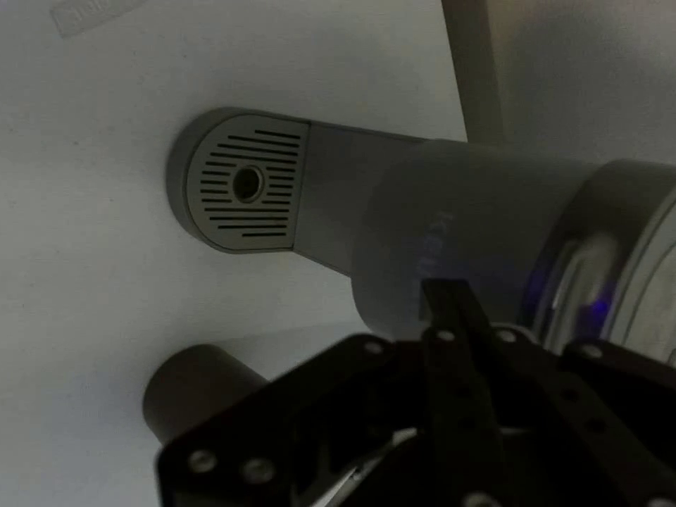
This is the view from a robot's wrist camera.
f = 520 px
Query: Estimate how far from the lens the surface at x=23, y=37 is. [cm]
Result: 29 cm from the camera.
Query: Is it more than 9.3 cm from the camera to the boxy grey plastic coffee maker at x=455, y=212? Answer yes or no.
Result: Yes.
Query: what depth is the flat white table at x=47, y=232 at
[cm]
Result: It's 33 cm away.
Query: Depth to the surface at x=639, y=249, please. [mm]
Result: Estimated at 179 mm.
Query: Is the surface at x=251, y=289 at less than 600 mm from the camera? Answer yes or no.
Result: Yes.
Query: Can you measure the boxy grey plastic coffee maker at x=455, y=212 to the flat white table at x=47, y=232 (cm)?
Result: Best guess: 25 cm.
